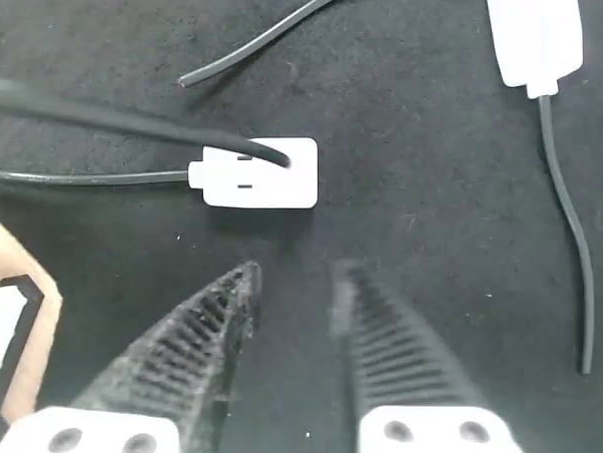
Tell me how far into the scene the point at (585, 60) sits, measured from the camera. Report lengths in m. Answer in a sentence. Answer: The point at (585, 60) appears at a camera distance of 0.216 meters.
What's the depth to the point at (125, 283), in m? Answer in a sentence. Answer: From the look of it, the point at (125, 283) is 0.208 meters from the camera.
What's the length of the vector from the point at (585, 60) to the point at (79, 212), in m? Answer in a sentence. Answer: The real-world distance between the point at (585, 60) and the point at (79, 212) is approximately 0.246 meters.
depth from camera for the point at (538, 13)
Report lengths in m. Answer in a sentence. Answer: From the lens, the point at (538, 13) is about 0.195 meters away.
Depth of the point at (507, 258) from the viewer, in m? Answer in a sentence. Answer: The depth of the point at (507, 258) is 0.214 meters.
Distance of the point at (486, 53) from the lens, in m? Answer in a sentence. Answer: The camera is separated from the point at (486, 53) by 0.214 meters.
Depth to the point at (410, 180), please. Report lengths in m. Answer in a sentence. Answer: The depth of the point at (410, 180) is 0.213 meters.
